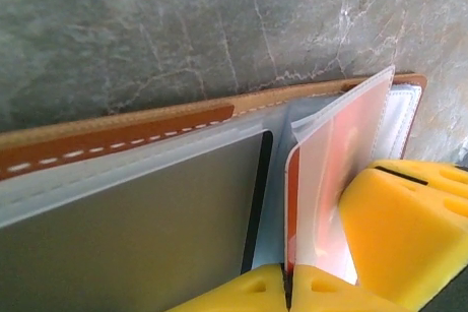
(1) L/R offset to the wallet from the tips? Measure in centimetres. Tell me briefly.
Solution: Something like 2.7 centimetres left.
(2) In the wrist camera's image, what's the vertical gap between the wallet and the gripper's pointing direction? Measure in centimetres. Tell me briefly.
Solution: 3.6 centimetres up relative to the gripper axis.
(3) How far is the wallet from where the picture was taken? Measure in centimetres. Tell me briefly.
Solution: Close to 5.8 centimetres.
